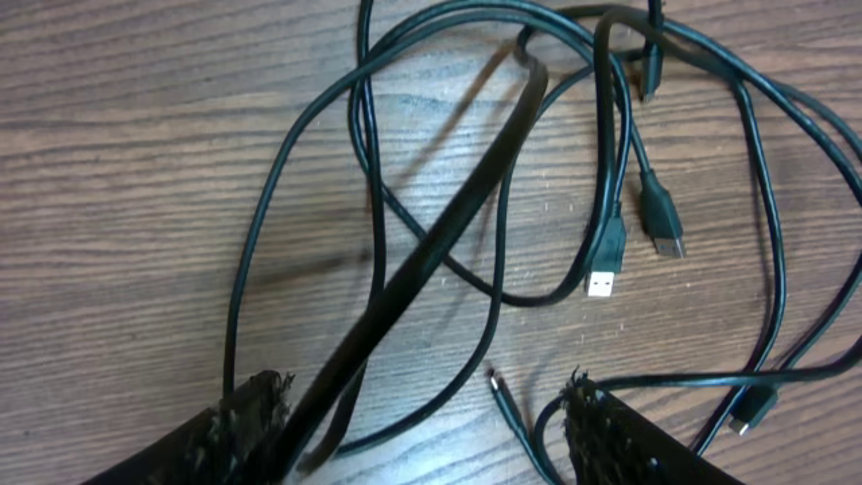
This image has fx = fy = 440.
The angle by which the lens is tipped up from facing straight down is 11°.
